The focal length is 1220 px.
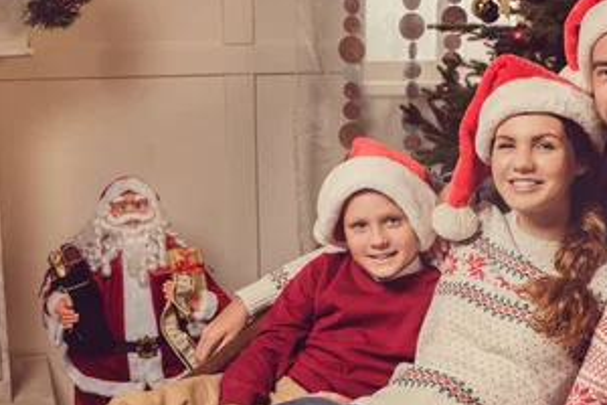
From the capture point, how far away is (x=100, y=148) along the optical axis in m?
3.81

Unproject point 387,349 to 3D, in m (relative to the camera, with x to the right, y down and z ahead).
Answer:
(0.16, 0.28, 2.34)

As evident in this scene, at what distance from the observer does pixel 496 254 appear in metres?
2.22

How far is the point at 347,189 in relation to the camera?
2.33 metres

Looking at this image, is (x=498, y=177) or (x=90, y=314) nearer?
(x=498, y=177)

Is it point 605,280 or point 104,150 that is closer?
point 605,280

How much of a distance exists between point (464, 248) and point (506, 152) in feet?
0.69

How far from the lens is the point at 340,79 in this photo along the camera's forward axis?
3.74 meters

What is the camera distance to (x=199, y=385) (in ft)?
7.89

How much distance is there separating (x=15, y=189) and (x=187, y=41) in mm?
690

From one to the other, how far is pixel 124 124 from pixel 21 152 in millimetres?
319

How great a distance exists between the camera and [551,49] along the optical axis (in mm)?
3034

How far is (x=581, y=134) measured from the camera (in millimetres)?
2164

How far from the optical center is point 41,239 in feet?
12.5

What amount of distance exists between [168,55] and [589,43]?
1885 millimetres

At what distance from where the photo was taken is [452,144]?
3.20m

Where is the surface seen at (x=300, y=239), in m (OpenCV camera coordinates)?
(-0.01, 0.12, 3.84)

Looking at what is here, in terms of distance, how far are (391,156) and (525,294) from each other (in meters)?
0.39

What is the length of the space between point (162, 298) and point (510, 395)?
1478 millimetres

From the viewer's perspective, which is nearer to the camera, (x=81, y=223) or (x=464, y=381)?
(x=464, y=381)

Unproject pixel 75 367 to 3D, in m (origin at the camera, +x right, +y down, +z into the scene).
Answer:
(-0.61, 0.44, 3.30)
